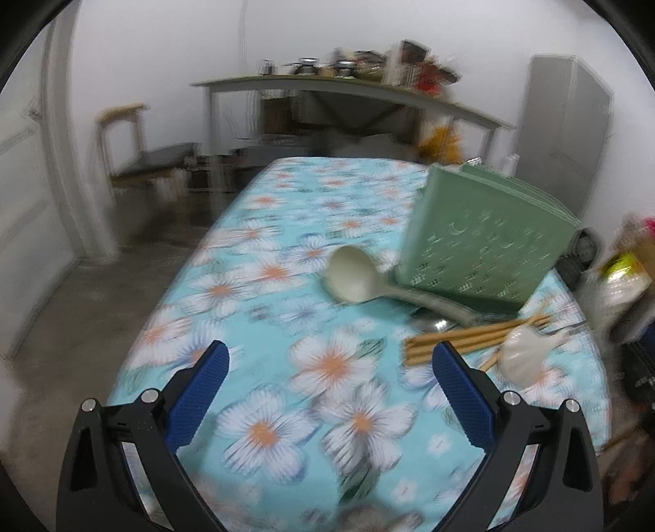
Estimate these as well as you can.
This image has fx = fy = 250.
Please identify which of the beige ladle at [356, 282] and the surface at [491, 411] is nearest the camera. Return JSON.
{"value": "surface at [491, 411]"}

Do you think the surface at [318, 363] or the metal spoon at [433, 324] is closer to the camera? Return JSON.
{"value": "surface at [318, 363]"}

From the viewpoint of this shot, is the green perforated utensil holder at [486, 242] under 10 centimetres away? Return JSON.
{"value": false}

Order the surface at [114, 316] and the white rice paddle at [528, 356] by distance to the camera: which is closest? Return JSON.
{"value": "white rice paddle at [528, 356]"}

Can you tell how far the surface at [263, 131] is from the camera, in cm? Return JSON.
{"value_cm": 135.5}

